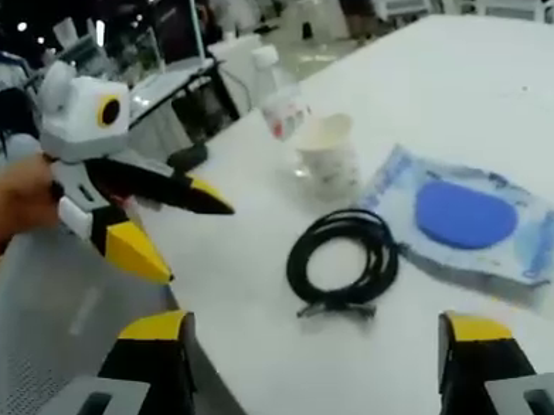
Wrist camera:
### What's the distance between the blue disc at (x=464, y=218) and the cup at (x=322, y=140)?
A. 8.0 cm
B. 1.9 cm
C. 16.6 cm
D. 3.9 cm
C. 16.6 cm

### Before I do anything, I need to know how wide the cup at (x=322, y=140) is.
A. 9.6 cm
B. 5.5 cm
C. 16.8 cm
B. 5.5 cm

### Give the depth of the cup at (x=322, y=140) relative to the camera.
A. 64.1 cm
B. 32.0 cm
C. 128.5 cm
B. 32.0 cm

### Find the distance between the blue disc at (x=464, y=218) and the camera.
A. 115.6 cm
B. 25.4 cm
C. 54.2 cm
B. 25.4 cm

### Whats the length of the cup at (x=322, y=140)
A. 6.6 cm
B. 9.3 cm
B. 9.3 cm

